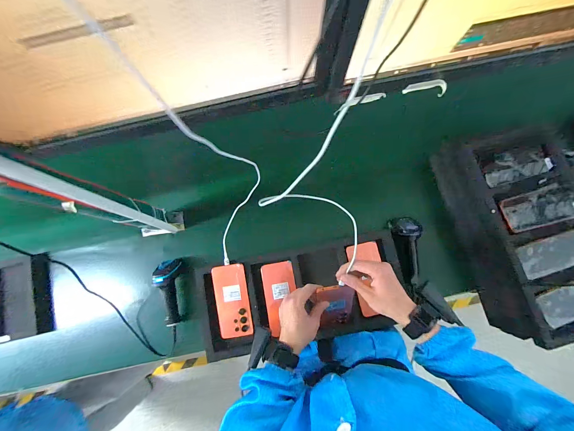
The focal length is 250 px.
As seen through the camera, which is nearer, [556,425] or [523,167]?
[556,425]

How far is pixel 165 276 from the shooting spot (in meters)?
0.663

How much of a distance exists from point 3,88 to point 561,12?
0.627m

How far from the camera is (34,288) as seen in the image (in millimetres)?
764

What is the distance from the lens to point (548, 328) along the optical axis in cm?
55.4

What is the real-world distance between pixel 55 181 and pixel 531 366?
2583mm

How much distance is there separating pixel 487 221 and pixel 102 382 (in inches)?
54.68

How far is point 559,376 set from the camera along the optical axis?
1.570 meters

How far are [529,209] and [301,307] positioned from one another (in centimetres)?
59.7

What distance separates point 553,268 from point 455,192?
0.266 m

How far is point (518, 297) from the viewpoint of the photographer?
584 mm

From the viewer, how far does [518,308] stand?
1.925 feet

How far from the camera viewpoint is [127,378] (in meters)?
1.056

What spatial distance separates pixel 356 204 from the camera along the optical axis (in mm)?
660

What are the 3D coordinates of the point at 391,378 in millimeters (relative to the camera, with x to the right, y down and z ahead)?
(155, 242, 372)

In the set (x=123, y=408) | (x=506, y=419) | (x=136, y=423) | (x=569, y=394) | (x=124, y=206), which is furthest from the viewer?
(x=569, y=394)

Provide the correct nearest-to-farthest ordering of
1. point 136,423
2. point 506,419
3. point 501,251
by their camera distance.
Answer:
point 506,419 → point 501,251 → point 136,423

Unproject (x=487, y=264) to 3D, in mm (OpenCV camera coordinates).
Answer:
(519, 127, 651)

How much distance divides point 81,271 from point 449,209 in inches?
49.54

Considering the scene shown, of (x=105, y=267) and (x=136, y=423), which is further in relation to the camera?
(x=136, y=423)

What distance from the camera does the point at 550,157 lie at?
2.058 ft

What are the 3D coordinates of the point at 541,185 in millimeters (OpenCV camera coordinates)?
(620, -73, 612)
